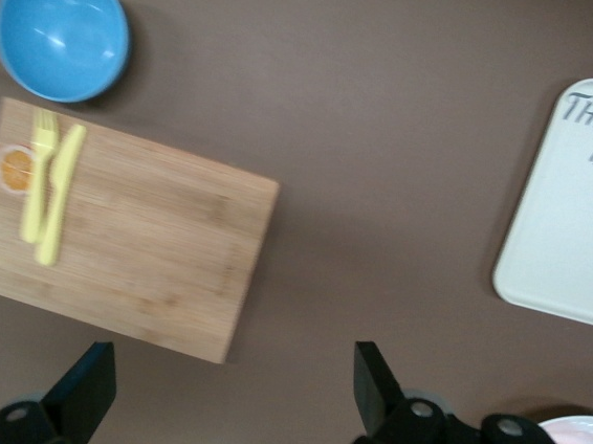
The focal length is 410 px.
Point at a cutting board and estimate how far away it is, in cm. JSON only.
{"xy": [166, 223], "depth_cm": 47.4}
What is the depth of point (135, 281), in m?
0.487
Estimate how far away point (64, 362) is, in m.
0.523
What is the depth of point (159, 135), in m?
0.473
